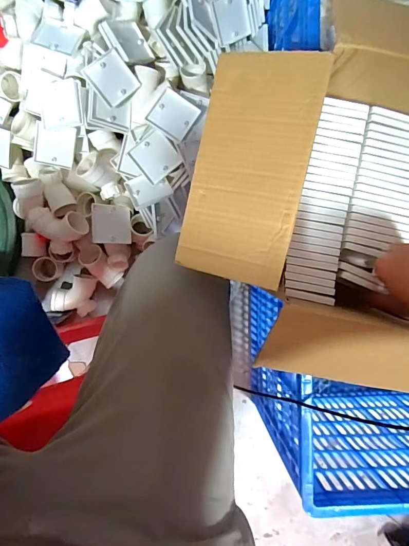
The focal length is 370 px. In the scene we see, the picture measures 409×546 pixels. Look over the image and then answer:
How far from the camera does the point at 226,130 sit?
0.364m

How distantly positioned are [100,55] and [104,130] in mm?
135

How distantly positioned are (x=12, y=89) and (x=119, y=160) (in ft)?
0.871

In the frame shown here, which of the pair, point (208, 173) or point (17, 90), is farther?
point (17, 90)

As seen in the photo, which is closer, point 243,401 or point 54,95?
point 54,95

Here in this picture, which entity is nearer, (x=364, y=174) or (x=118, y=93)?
(x=364, y=174)

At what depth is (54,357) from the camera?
12.83 inches

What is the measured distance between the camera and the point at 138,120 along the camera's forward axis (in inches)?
29.91

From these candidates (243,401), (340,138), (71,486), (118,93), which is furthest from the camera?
(243,401)

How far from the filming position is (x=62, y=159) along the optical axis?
0.771m

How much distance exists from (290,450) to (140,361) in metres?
0.419

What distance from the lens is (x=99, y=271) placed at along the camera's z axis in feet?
2.770

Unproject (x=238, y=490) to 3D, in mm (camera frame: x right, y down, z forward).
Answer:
(93, 594, 1000)

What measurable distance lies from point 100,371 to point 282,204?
25.9cm

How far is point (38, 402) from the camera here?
0.494 metres

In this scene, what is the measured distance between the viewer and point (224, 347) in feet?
1.369

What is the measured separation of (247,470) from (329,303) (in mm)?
738

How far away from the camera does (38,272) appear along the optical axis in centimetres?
86.5

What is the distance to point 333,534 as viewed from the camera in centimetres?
100.0

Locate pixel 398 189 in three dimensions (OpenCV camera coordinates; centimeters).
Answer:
(23.7, -10.2, 44.7)

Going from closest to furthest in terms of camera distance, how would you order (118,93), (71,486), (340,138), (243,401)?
1. (71,486)
2. (340,138)
3. (118,93)
4. (243,401)

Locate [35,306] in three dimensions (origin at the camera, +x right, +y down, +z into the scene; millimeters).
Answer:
(-144, 29, 311)

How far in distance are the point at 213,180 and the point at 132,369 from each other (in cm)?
21.1
